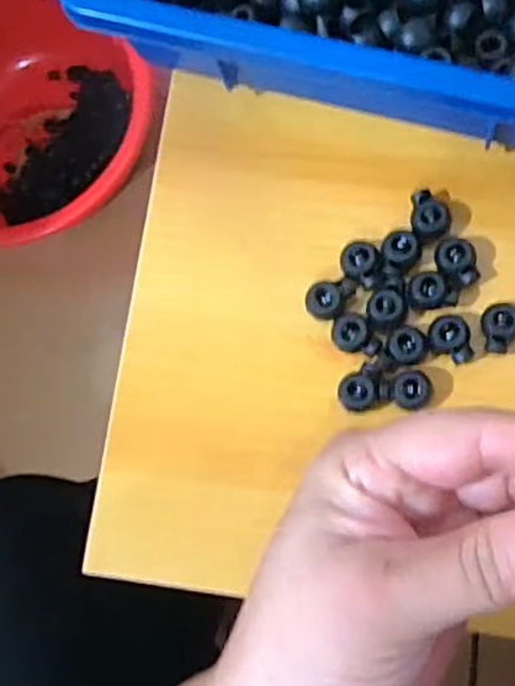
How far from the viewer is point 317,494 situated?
0.606 feet

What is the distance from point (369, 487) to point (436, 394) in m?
0.127

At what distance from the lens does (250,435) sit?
0.311 meters

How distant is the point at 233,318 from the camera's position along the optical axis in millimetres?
321

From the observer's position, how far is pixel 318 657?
0.533 ft

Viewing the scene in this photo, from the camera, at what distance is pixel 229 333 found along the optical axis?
0.320 meters

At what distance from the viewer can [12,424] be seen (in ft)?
2.936

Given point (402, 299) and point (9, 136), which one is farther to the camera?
point (9, 136)

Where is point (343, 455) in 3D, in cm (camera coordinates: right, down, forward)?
(2.4, 3.1, 18.7)

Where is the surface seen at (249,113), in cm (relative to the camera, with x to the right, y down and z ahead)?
(-0.2, -10.8, 34.2)

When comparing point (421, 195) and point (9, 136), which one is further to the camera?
point (9, 136)

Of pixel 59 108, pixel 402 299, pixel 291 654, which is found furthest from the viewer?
pixel 59 108

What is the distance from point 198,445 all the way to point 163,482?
0.86 inches

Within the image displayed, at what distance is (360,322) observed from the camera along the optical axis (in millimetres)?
297

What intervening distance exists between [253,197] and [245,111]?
43 millimetres

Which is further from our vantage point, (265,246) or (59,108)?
(59,108)

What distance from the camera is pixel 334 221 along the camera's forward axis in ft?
1.060

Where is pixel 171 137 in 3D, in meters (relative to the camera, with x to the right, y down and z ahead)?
(-0.038, -0.096, 0.343)

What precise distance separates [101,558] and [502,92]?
0.830 feet

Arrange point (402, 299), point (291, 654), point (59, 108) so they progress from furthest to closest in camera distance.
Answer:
point (59, 108) → point (402, 299) → point (291, 654)

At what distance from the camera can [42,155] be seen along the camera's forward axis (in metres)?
0.945

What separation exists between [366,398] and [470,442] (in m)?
0.121

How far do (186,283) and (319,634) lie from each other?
19.4 centimetres
